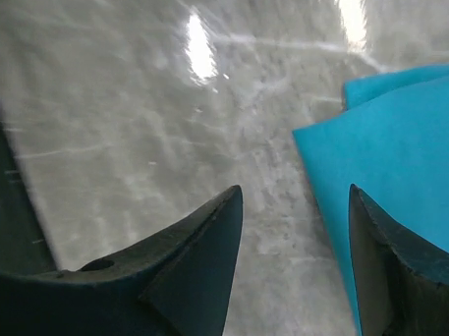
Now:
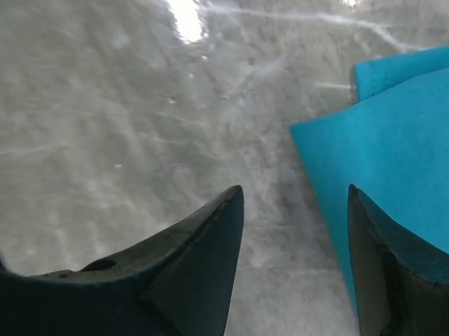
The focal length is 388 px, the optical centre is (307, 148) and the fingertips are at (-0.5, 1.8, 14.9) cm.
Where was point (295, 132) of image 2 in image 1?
[296, 136]
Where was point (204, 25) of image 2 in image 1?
[227, 51]
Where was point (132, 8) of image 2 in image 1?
[171, 37]
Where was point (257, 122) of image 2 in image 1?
[266, 128]
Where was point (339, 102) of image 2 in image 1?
[332, 112]
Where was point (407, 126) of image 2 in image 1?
[386, 130]
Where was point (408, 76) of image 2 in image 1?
[387, 89]
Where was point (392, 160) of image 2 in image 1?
[374, 159]
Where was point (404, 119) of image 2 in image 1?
[384, 125]
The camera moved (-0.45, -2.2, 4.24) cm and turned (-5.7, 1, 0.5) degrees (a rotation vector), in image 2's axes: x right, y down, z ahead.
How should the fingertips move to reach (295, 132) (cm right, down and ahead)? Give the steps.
Same point in image 1: (296, 136)
Lens distortion: small
Without the rotation = (296, 136) rotated by (5.7, -1, -0.5) degrees = (289, 97)
Disparity in y = 97 − 132 = -35 px
Pixels from centre = 97 − 148 = -51 px
Depth = (focal length × move down − pixels from centre × move ahead) ÷ disparity = (388 × (-2.2) − (-51) × 4.24) ÷ (-35) = (-853.6 − (-216.24)) ÷ (-35) = -637.36 ÷ (-35) = 18.2 cm
Right of the camera = (x − centre x) × depth ÷ focal length = (295 − 307) × 18.2 ÷ 388 = -0.6 cm
Down from the camera = (y − centre y) × depth ÷ focal length = (132 − 148) × 18.2 ÷ 388 = -0.8 cm
From the fingertips = (right, down, depth) − fingertips = (-0.6, -0.8, 18.2) − (-0.5, 1.8, 14.9) = (-0.1, -2.6, 3.3) cm
Would the fingertips close on that exact spot? no
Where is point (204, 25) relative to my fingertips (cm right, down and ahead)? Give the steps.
Same point in image 1: (227, 51)
Lens distortion: small
Without the rotation = (227, 51) rotated by (5.7, -1, -0.5) degrees = (216, 9)
Disparity in y = 9 − 25 = -16 px
Pixels from centre = 9 − 148 = -139 px
Depth = (focal length × move down − pixels from centre × move ahead) ÷ disparity = (388 × (-2.2) − (-139) × 4.24) ÷ (-16) = (-853.6 − (-589.36)) ÷ (-16) = -264.24 ÷ (-16) = 16.5 cm
Right of the camera = (x − centre x) × depth ÷ focal length = (204 − 307) × 16.5 ÷ 388 = -4.4 cm
Down from the camera = (y − centre y) × depth ÷ focal length = (25 − 148) × 16.5 ÷ 388 = -5.2 cm
From the fingertips = (right, down, depth) − fingertips = (-4.4, -5.2, 16.5) − (-0.5, 1.8, 14.9) = (-3.9, -7.0, 1.6) cm
Would the fingertips close on that exact spot? no
